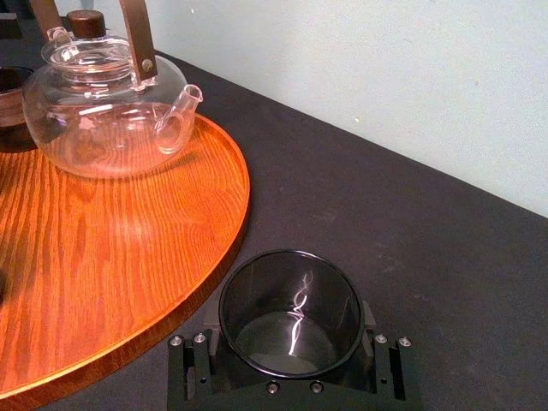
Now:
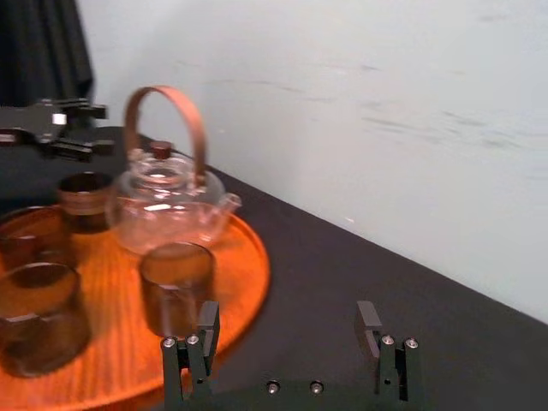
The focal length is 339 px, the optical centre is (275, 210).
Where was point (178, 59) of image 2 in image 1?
out of view
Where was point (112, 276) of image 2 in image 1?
[44, 206]
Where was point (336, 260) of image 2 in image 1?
[339, 173]
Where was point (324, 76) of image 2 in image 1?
out of view
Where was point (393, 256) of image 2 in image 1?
[412, 165]
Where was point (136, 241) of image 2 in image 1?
[73, 158]
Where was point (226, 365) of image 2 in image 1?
[192, 322]
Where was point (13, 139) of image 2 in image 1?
out of view
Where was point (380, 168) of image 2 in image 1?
[402, 44]
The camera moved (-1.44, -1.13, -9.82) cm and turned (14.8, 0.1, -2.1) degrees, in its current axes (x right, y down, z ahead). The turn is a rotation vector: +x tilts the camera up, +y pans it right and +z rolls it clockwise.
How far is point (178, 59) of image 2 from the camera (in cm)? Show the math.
In image 1: out of view, so can't triangulate
Estimated depth ≈ 68.0 cm
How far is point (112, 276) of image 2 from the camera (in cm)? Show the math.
In image 1: (44, 206)
Lens distortion: small
With the camera's turn undone = (44, 206) rotated by (-14.8, -0.1, 2.1) degrees = (35, 286)
Disparity in x = 35 - 112 = -77 px
Pixels from centre = 35 - 275 = -240 px
Depth = (focal length * move right - pixels from centre * move ahead) / disparity = (339 * (-1.44) - (-240) * (-9.82)) / (-77) = (-488.16 - 2356.8) / (-77) = -2844.96 / (-77) = 36.9 cm
